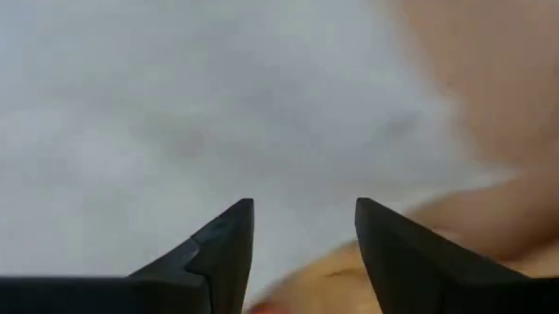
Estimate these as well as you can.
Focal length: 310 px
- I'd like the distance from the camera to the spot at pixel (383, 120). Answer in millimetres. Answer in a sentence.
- Seen from the camera, the spot at pixel (383, 120) lies at a depth of 163 millimetres.
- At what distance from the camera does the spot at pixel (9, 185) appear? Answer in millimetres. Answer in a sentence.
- Along the camera's viewing axis, the spot at pixel (9, 185) is 169 millimetres out.
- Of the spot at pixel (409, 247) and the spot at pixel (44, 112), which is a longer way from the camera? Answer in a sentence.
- Between the spot at pixel (409, 247) and the spot at pixel (44, 112), the one lying at greater depth is the spot at pixel (44, 112).
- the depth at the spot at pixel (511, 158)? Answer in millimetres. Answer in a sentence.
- Seen from the camera, the spot at pixel (511, 158) lies at a depth of 170 millimetres.
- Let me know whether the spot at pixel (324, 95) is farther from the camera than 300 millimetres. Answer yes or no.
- no
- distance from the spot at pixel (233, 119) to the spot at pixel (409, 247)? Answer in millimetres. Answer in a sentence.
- The Euclidean distance from the spot at pixel (233, 119) to the spot at pixel (409, 247) measures 111 millimetres.
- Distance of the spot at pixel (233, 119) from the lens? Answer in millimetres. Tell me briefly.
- The spot at pixel (233, 119) sits 160 millimetres from the camera.
